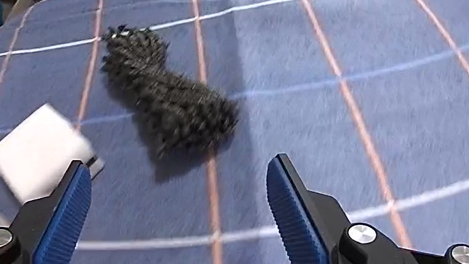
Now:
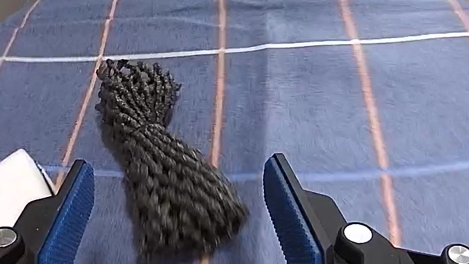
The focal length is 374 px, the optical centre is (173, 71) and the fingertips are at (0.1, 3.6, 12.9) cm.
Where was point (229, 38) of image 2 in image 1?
[201, 9]
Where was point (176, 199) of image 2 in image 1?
[180, 101]
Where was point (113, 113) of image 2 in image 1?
[119, 63]
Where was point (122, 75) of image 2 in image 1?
[122, 36]
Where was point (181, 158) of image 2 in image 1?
[179, 81]
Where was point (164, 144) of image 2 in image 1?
[165, 75]
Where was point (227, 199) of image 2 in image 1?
[221, 98]
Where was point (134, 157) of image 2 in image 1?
[143, 87]
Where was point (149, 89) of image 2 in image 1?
[145, 43]
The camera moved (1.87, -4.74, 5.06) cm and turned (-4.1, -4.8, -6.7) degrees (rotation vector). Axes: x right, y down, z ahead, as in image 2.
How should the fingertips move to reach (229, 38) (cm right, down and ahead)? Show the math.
Match in image 1: (201, 9)
Lens distortion: small
With the camera's turn undone = (201, 9) rotated by (4.1, 4.8, 6.7) degrees = (242, -14)
Shift in y = -14 - 38 = -52 px
Pixels from centre = -14 - 71 = -85 px
Depth = (focal length · move down - pixels from centre · move ahead) / shift = (374 · (-4.74) - (-85) · 5.06) / (-52) = (-1772.76 - (-430.1)) / (-52) = -1342.66 / (-52) = 25.8 cm
Right of the camera = (x - centre x) · depth / focal length = (229 - 173) · 25.8 / 374 = 3.9 cm
Down from the camera = (y - centre y) · depth / focal length = (38 - 71) · 25.8 / 374 = -2.3 cm
Offset = (right, down, depth) - fingertips = (3.9, -2.3, 25.8) - (0.1, 3.6, 12.9) = (3.8, -5.9, 12.9) cm
Would closing now pinch that exact spot? no
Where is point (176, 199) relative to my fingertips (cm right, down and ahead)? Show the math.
Match in image 1: (180, 101)
Lens distortion: small
With the camera's turn undone = (180, 101) rotated by (4.1, 4.8, 6.7) degrees = (209, 77)
Shift in y = 77 - 199 = -122 px
Pixels from centre = 77 - 71 = 6 px
Depth = (focal length · move down - pixels from centre · move ahead) / shift = (374 · (-4.74) - 6 · 5.06) / (-122) = (-1772.76 - 30.36) / (-122) = -1803.12 / (-122) = 14.8 cm
Right of the camera ≈ 0.1 cm
Down from the camera ≈ 5.3 cm
Offset = (right, down, depth) - fingertips = (0.1, 5.3, 14.8) - (0.1, 3.6, 12.9) = (0.0, 1.7, 1.9) cm
Would closing now pinch that exact spot? no
